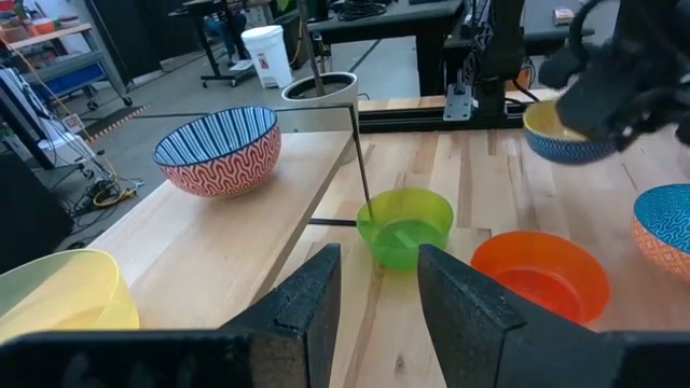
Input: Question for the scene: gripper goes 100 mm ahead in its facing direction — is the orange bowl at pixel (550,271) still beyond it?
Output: Yes
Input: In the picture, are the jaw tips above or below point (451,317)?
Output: The jaw tips appear above point (451,317) in the picture.
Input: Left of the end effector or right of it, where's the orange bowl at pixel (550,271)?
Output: In the photo, the orange bowl at pixel (550,271) is found to the right of the gripper.
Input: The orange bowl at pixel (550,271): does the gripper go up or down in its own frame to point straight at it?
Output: In the end effector's frame, the vertical direction toward the orange bowl at pixel (550,271) is down.
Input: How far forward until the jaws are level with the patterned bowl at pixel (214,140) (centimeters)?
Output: The remaining forward travel before the fingers are even with the patterned bowl at pixel (214,140) is 28.2 cm.
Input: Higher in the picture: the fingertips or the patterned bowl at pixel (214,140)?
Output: In the picture, the patterned bowl at pixel (214,140) appears higher than the fingertips.
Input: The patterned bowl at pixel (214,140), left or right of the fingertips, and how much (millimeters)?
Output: The side offset from the fingertips to the patterned bowl at pixel (214,140) works out to 158 mm left.
